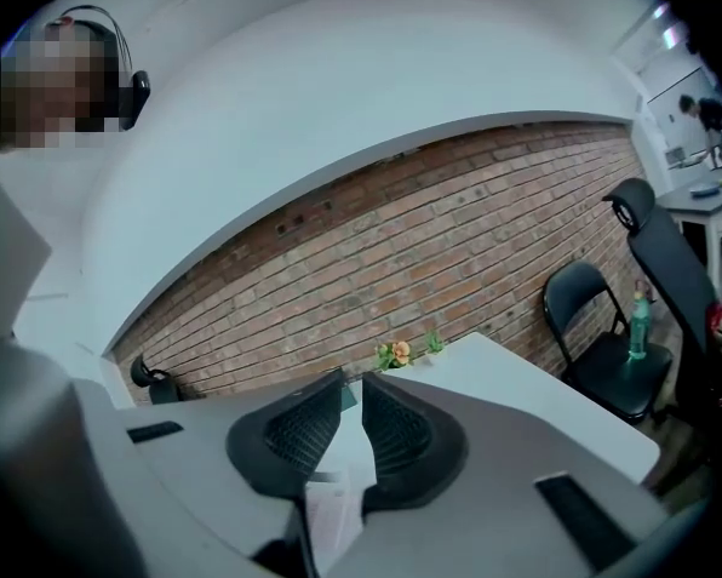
The distance between the camera and pixel 259,299 comes out to 670 mm.
Seen from the camera, pixel 270,366 lies at a depth of 688 mm.
In this image, the depth of pixel 416,192 is roughly 595 mm.
The camera is separated from pixel 469,338 by 580 mm.
